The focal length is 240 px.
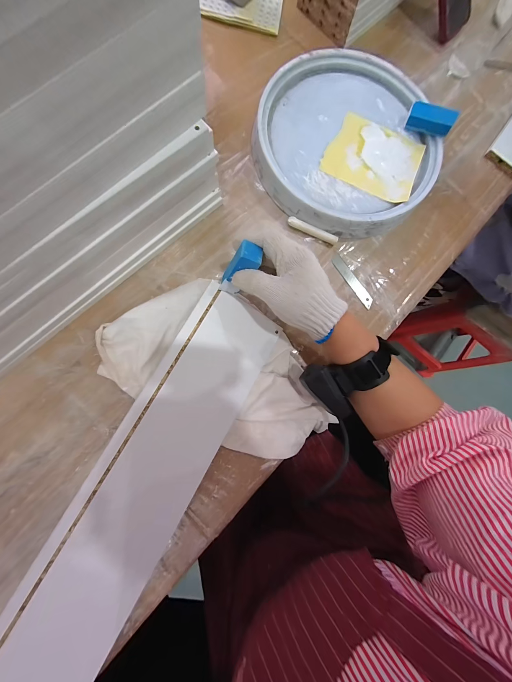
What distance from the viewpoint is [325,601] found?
22.5 centimetres

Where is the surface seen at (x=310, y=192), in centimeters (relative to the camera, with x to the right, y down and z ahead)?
(8.3, -22.8, 37.1)

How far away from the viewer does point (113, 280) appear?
33.5 cm

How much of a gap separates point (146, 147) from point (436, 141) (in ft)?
1.495

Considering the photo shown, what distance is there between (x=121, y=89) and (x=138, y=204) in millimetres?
100

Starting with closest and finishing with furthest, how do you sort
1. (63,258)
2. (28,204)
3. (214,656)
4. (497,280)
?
(28,204) → (63,258) → (214,656) → (497,280)

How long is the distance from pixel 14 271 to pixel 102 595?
0.351 metres

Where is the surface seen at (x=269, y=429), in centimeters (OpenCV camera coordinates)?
(1.8, 12.2, 33.3)

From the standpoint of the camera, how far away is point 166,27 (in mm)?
178

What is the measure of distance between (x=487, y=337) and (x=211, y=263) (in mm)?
1042

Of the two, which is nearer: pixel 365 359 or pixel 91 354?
pixel 365 359

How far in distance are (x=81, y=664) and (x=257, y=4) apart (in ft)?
3.206

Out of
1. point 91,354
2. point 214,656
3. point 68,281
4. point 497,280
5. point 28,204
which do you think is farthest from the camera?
point 497,280

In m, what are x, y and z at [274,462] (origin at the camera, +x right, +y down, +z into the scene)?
(0.026, 0.169, 0.336)

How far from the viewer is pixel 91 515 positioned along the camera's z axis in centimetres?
26.0

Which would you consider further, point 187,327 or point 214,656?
point 214,656

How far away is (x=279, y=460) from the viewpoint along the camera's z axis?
340 millimetres

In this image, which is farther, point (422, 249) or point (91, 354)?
point (422, 249)

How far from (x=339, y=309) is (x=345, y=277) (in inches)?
6.13

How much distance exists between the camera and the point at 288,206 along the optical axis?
37.3 centimetres

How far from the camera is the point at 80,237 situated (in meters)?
0.253

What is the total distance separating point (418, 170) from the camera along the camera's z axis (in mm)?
397

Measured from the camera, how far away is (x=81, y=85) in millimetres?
165
